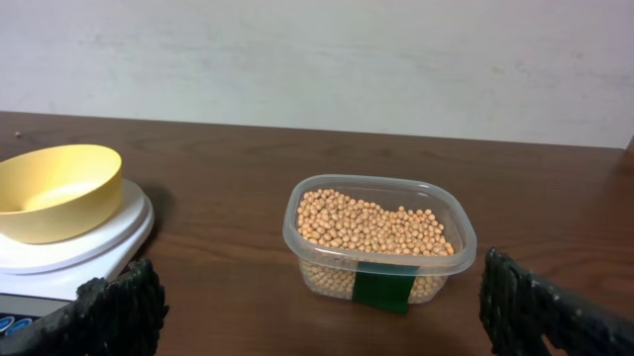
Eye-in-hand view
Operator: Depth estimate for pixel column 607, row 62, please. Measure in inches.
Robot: about 21.0 inches
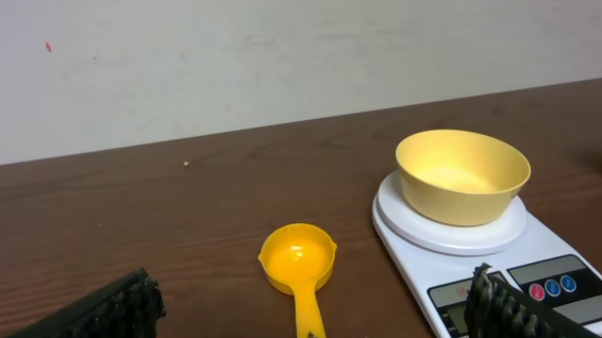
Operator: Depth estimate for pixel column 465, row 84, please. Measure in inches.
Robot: about 26.4 inches
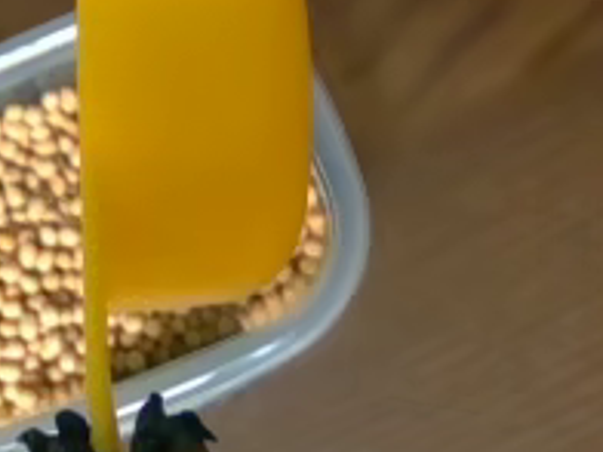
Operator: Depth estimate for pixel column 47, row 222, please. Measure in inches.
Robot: about 12.0 inches
